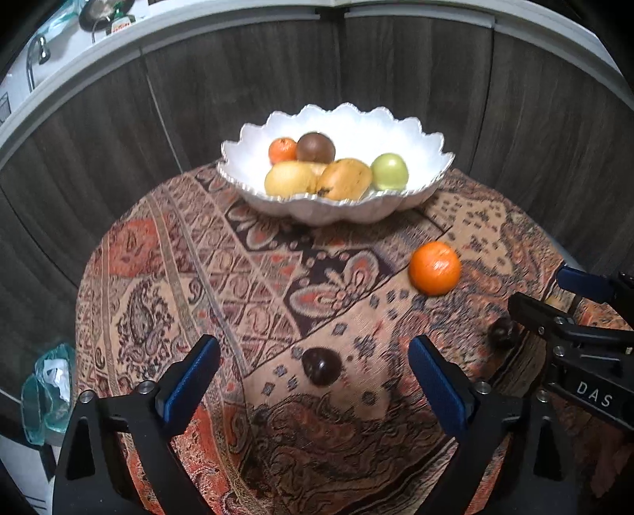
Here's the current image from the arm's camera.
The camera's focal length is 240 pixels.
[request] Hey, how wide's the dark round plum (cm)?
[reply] 2.6
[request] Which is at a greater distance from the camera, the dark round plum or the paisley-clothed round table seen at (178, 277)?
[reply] paisley-clothed round table
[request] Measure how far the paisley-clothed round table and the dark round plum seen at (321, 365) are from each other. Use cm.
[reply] 17.4
